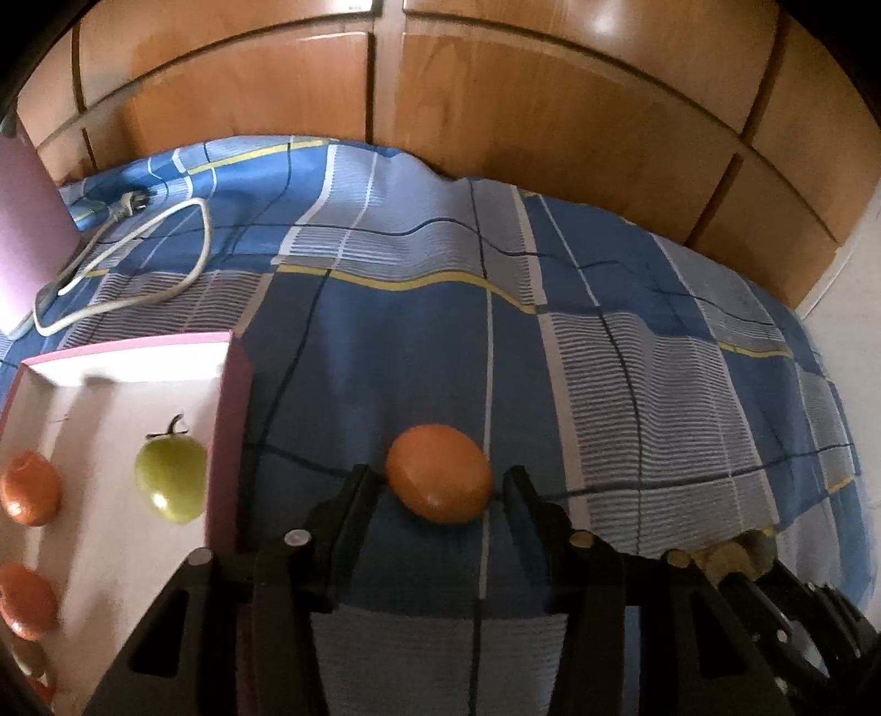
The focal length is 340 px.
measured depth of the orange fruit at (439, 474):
4 inches
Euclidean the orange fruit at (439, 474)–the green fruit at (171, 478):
4 inches
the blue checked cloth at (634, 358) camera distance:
7 inches
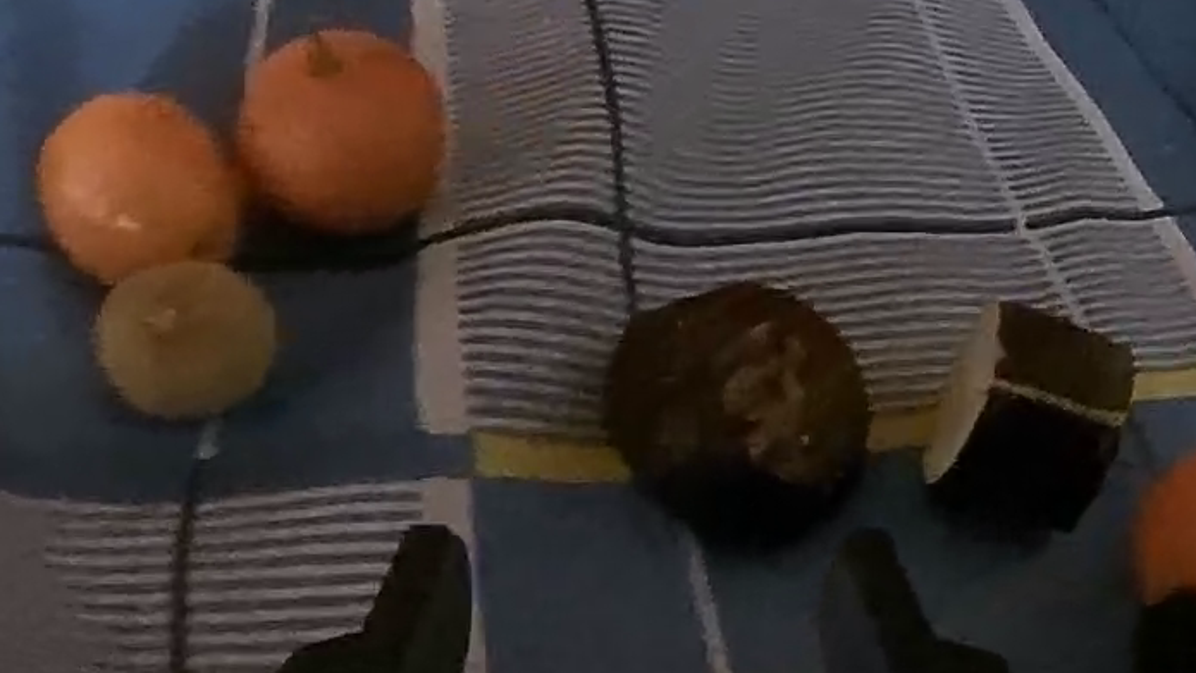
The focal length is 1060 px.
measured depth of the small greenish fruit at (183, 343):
6 inches
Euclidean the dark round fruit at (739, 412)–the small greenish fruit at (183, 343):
3 inches
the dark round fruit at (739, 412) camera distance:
6 inches
